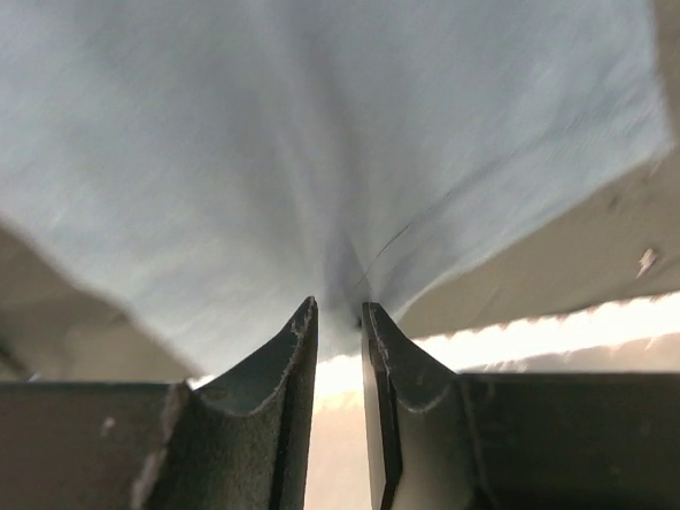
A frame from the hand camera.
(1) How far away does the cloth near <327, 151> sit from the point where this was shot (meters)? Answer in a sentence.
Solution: Seen from the camera, the cloth near <327, 151> lies at a depth of 0.14 m.
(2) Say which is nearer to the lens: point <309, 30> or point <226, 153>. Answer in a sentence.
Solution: For point <309, 30> versus point <226, 153>, closer to the camera is point <309, 30>.
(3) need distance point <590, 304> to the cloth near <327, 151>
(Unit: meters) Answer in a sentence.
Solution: The distance of point <590, 304> from the cloth near <327, 151> is about 0.11 m.
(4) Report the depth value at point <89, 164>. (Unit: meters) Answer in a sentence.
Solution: Along the camera's viewing axis, point <89, 164> is 0.15 m out.
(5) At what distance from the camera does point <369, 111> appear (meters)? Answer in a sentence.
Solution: Point <369, 111> has a depth from the camera of 0.13 m.
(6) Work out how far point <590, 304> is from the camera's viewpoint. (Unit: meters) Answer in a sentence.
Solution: Along the camera's viewing axis, point <590, 304> is 0.16 m out.
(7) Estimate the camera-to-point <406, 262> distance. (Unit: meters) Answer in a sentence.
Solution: The camera is separated from point <406, 262> by 0.16 m.
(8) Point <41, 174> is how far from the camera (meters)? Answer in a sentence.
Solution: Relative to the camera, point <41, 174> sits at a depth of 0.15 m.
